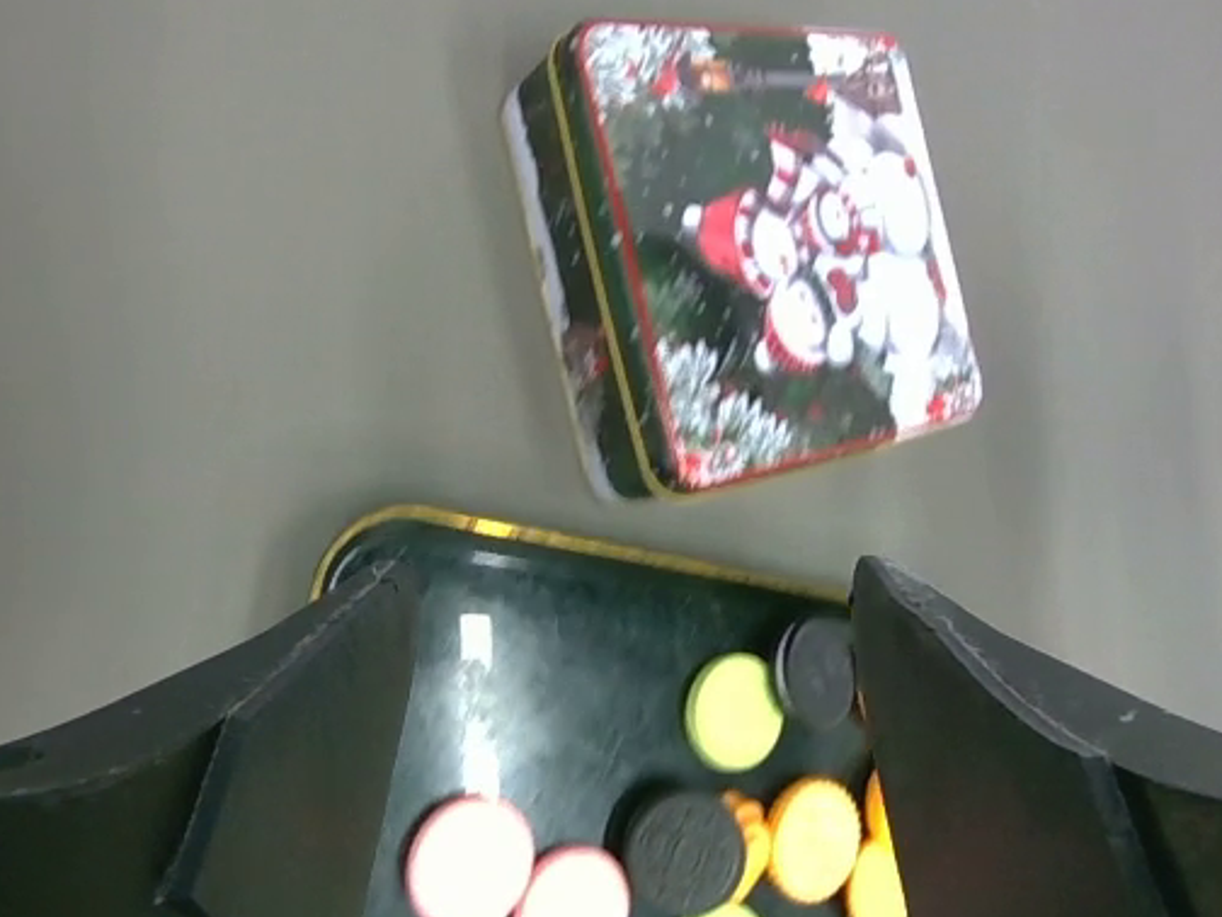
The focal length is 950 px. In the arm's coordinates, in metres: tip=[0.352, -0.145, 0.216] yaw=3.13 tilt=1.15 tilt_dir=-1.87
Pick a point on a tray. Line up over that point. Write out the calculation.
Tray: at (561, 646)
Spot straight below the gripper: (325, 615)
Offset right in the image ≈ 0.088 m
Offset up in the image ≈ -0.010 m
Image right, in the arm's axes = (cos(yaw), sin(yaw)) = (cos(3.13), sin(3.13)) = (-1.000, 0.012)
Image up, in the arm's axes = (-sin(yaw), cos(yaw)) = (-0.012, -1.000)
Move = offset right * image right + offset up * image up = 0.088 * (-1.000, 0.012) + (-0.010) * (-0.012, -1.000) = (-0.088, 0.011) m
New position = tip + move = (0.352, -0.145) + (-0.088, 0.011) = (0.264, -0.134) m
Distance to move = sqrt((-0.088)^2 + 0.011^2) = 0.089 m
Lined up before the move (within 0.02 m)? 0.089 >= 0.02, so no
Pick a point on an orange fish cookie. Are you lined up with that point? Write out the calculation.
Orange fish cookie: at (815, 821)
Spot straight below the gripper: (325, 615)
Offset right in the image ≈ 0.203 m
Offset up in the image ≈ -0.082 m
Image right, in the arm's axes = (cos(yaw), sin(yaw)) = (cos(3.13), sin(3.13)) = (-1.000, 0.012)
Image up, in the arm's axes = (-sin(yaw), cos(yaw)) = (-0.012, -1.000)
Move = offset right * image right + offset up * image up = 0.203 * (-1.000, 0.012) + (-0.082) * (-0.012, -1.000) = (-0.202, 0.084) m
New position = tip + move = (0.352, -0.145) + (-0.202, 0.084) = (0.150, -0.061) m
Distance to move = sqrt((-0.202)^2 + 0.084^2) = 0.219 m
Lined up (within 0.02 m)? 0.219 >= 0.02, so no
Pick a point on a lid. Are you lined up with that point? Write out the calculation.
Lid: at (777, 287)
Spot straight below the gripper: (325, 615)
Offset right in the image ≈ 0.141 m
Offset up in the image ≈ 0.121 m
Image right, in the arm's axes = (cos(yaw), sin(yaw)) = (cos(3.13), sin(3.13)) = (-1.000, 0.012)
Image up, in the arm's axes = (-sin(yaw), cos(yaw)) = (-0.012, -1.000)
Move = offset right * image right + offset up * image up = 0.141 * (-1.000, 0.012) + 0.121 * (-0.012, -1.000) = (-0.142, -0.119) m
New position = tip + move = (0.352, -0.145) + (-0.142, -0.119) = (0.210, -0.264) m
Distance to move = sqrt((-0.142)^2 + (-0.119)^2) = 0.185 m
Lined up (within 0.02 m)? 0.185 >= 0.02, so no
